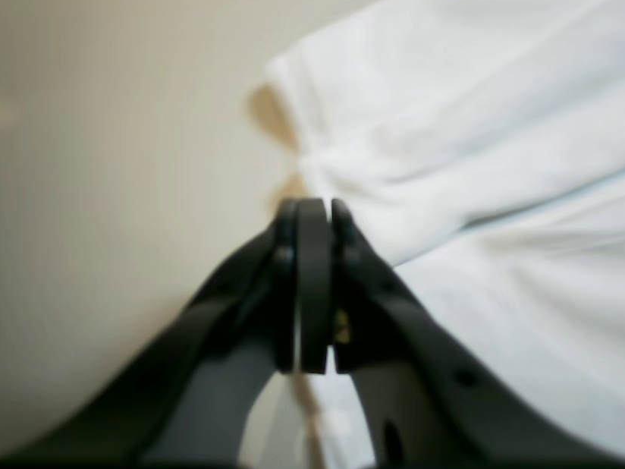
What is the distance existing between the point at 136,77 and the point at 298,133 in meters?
0.12

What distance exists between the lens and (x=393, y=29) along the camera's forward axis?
0.671 feet

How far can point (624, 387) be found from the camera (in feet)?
0.49

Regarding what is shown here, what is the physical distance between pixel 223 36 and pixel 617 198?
0.694 ft

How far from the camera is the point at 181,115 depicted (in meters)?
0.24

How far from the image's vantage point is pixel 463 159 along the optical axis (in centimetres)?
18.5

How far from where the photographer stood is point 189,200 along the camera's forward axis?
0.23 meters

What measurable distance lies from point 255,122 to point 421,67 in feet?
0.29

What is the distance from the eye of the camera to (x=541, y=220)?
16.9 cm

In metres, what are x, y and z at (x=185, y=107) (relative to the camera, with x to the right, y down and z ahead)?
(-0.074, -0.074, 0.241)

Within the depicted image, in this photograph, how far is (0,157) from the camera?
0.985 ft

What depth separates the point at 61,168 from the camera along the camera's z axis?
27.3 centimetres

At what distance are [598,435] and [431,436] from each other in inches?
5.26

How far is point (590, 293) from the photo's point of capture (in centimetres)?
15.9

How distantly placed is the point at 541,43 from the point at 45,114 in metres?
0.30

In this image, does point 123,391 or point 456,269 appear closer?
point 123,391

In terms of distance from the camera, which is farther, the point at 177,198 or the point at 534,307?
the point at 177,198

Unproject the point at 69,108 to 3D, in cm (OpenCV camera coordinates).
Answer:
(-16.4, -8.5, 27.7)

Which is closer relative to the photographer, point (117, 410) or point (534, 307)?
point (117, 410)

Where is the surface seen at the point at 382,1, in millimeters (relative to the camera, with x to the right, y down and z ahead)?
(34, -115, 206)

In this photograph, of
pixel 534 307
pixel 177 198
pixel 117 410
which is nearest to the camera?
pixel 117 410

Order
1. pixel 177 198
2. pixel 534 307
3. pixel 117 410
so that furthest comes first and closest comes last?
pixel 177 198, pixel 534 307, pixel 117 410

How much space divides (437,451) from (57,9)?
0.36 m
